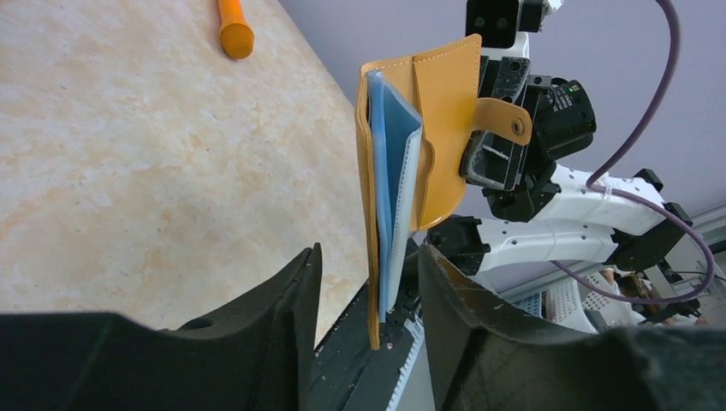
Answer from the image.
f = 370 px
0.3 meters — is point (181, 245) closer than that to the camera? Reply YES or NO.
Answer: NO
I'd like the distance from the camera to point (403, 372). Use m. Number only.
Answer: 0.50
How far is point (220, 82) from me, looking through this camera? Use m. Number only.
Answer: 0.52
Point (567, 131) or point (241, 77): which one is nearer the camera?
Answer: point (567, 131)
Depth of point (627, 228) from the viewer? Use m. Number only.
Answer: 0.48
